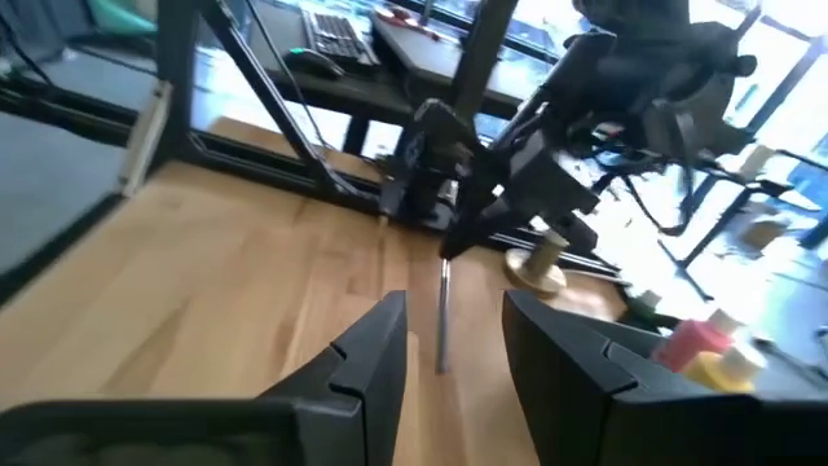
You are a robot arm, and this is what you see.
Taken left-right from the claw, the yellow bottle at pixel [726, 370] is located 25.3 cm right.
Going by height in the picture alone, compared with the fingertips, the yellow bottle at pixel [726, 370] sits lower.
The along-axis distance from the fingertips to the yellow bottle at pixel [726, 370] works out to 19.9 cm.
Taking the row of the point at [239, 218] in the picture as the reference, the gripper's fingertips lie below it.
